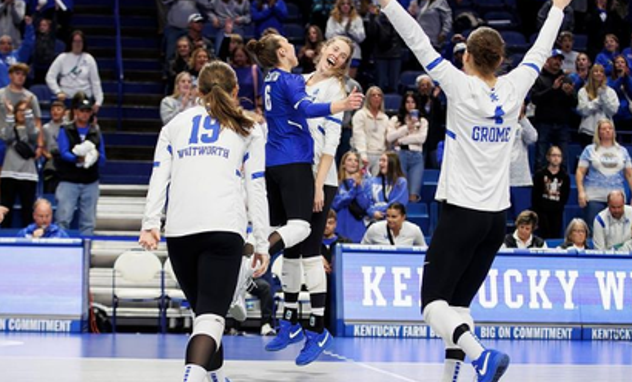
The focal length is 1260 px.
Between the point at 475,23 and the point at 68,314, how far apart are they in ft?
32.6

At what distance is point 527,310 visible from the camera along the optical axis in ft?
50.3

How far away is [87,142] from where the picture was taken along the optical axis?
55.7 feet

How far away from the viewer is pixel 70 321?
1503 centimetres

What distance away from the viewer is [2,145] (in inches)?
705

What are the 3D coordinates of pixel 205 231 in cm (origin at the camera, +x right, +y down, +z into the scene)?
(-62, 23, 709)

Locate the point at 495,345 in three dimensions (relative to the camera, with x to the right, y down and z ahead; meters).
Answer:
(2.01, 1.73, 14.01)

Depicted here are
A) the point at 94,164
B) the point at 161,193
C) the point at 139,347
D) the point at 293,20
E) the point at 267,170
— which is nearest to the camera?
the point at 161,193

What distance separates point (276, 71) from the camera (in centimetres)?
1001

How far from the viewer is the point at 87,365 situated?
417 inches

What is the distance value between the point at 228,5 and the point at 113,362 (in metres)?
11.2

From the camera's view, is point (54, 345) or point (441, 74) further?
point (54, 345)

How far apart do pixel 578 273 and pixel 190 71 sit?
22.2 ft

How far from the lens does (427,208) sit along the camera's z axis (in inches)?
733

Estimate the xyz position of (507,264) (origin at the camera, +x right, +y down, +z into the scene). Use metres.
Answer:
(2.36, 0.90, 15.43)

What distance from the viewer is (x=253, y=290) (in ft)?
50.0

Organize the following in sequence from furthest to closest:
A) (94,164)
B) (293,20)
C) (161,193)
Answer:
(293,20) > (94,164) > (161,193)

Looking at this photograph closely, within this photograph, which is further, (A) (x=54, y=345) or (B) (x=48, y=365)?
(A) (x=54, y=345)

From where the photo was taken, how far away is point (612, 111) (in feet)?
63.1

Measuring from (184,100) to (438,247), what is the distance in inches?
412

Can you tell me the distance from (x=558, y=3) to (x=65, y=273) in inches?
343

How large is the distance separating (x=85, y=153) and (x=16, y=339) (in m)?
4.05
